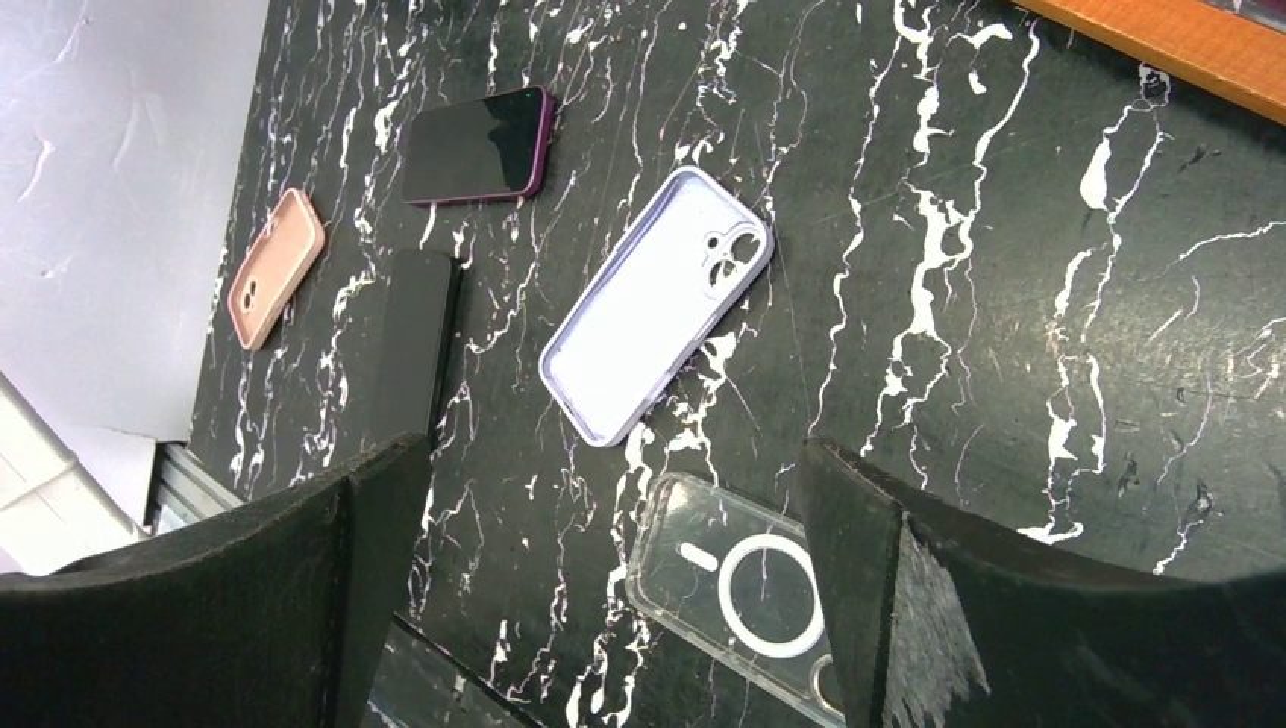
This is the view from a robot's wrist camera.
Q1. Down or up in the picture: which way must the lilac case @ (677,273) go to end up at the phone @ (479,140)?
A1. up

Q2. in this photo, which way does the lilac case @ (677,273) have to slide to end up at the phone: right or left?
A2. left

